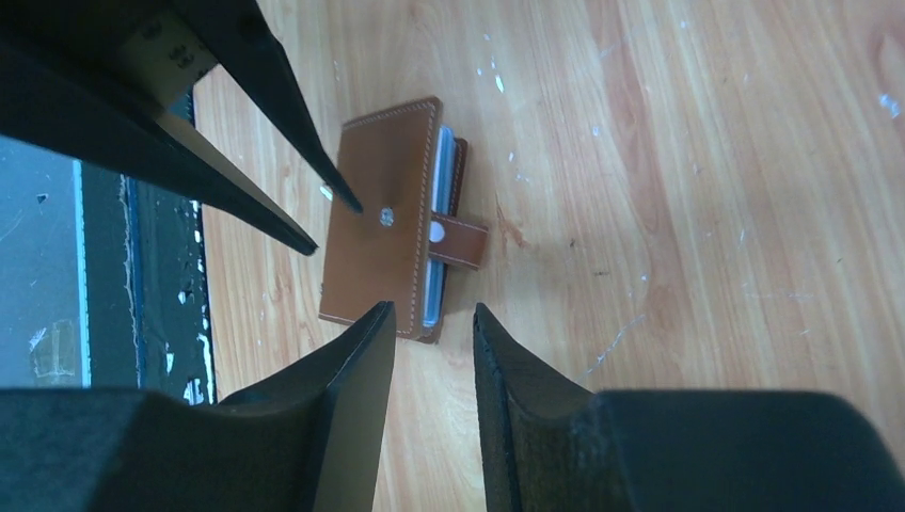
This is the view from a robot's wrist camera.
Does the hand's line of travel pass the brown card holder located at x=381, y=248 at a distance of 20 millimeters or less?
no
